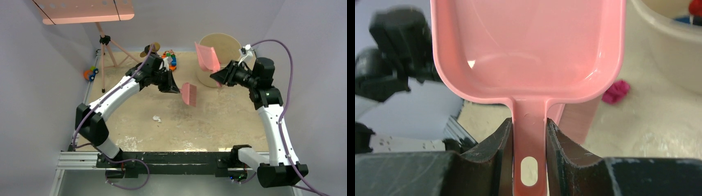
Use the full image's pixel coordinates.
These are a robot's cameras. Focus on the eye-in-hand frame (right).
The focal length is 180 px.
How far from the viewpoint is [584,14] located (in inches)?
5.78

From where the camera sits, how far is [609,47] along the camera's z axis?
0.14 meters

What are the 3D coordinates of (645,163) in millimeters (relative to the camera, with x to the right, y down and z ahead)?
(21, 12, 33)

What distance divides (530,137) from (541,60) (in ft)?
0.21

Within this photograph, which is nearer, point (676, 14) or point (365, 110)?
point (365, 110)

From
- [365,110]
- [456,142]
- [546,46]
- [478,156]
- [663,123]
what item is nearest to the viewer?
[478,156]

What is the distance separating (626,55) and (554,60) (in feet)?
1.21

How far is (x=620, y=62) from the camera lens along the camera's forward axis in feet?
0.42

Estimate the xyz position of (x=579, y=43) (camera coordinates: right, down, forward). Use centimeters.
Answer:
(4.0, -4.8, 15.1)

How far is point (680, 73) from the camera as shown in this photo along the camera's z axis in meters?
0.31

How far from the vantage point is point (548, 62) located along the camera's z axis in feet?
0.50

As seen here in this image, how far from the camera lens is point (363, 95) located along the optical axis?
0.947 feet

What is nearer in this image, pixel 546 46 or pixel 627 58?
pixel 546 46

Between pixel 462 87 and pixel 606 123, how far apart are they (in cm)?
38.0

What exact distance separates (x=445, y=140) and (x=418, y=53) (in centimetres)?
40.3

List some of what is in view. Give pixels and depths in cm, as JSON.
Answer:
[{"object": "dustpan", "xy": [526, 49], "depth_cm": 15.0}]

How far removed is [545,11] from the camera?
0.14 m

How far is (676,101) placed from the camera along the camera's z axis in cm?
35.4
